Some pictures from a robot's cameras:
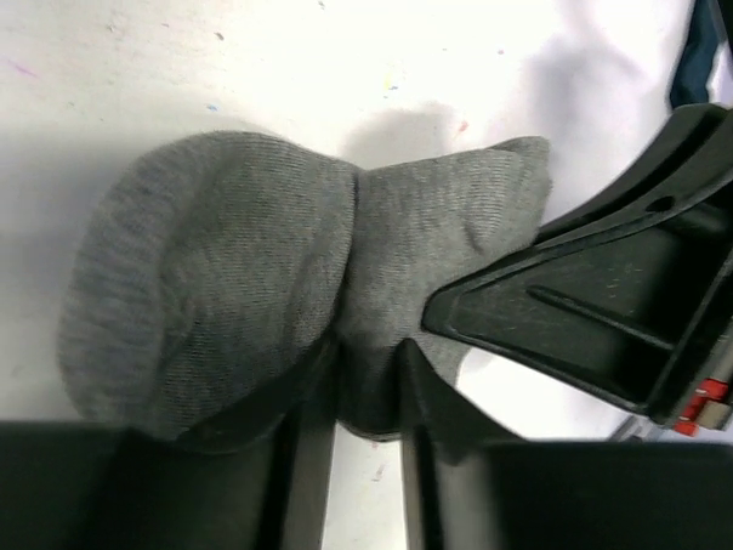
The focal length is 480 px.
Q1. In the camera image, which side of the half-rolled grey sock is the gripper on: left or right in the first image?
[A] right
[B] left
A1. A

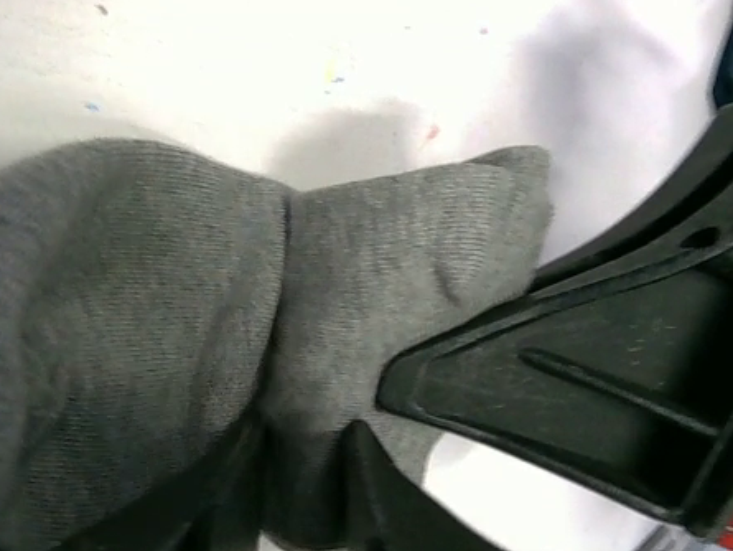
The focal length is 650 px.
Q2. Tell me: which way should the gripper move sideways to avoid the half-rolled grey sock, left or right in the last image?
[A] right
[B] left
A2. A

